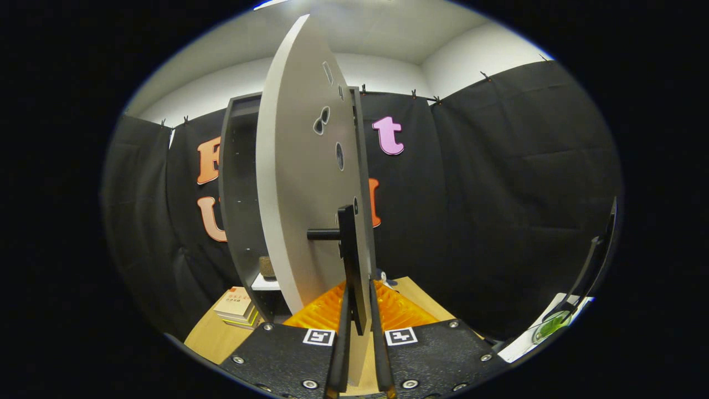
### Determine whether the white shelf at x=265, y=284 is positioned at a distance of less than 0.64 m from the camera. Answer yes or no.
yes

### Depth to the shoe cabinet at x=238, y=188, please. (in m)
0.445 m

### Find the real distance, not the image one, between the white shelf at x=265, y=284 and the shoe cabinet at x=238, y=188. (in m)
0.325 m

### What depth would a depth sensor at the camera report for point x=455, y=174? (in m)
0.969 m

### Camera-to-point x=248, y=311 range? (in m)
0.498 m

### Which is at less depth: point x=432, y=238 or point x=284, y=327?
point x=284, y=327

